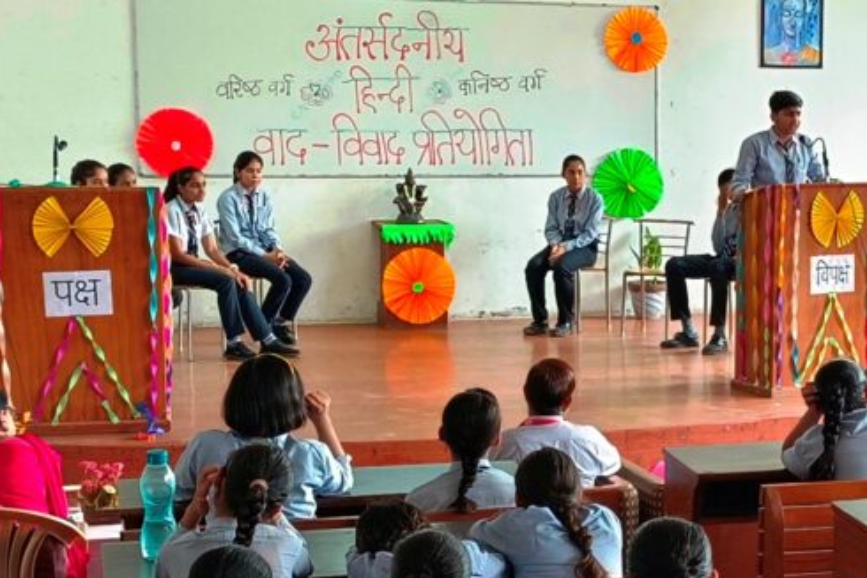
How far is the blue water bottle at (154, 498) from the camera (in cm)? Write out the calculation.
Opposite edges: (154, 448), (153, 562)
Actual span ~ 27.2 cm
Span in pixels = sqrt((154 - 153)**2 + (562 - 448)**2) = 114 px
Focal length ~ 1390 px
Distance = focal length * actual span / span in pixels = 1390 * 27.2 / 114 = 331.6 cm
